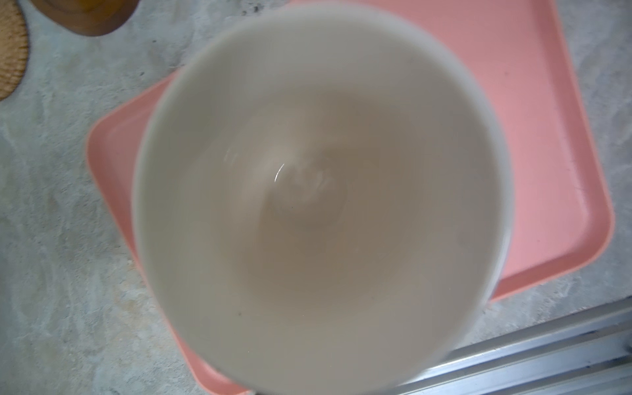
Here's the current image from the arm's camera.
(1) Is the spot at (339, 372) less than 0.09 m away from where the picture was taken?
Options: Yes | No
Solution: Yes
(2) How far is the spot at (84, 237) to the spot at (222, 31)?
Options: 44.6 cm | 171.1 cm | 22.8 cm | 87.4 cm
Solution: 22.8 cm
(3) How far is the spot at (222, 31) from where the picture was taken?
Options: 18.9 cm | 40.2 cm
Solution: 18.9 cm
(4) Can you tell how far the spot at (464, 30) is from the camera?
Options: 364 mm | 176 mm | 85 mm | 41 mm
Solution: 176 mm
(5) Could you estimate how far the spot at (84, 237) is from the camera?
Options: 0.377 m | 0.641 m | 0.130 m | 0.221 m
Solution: 0.221 m
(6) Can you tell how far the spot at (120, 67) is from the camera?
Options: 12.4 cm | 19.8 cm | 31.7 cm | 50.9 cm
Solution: 19.8 cm
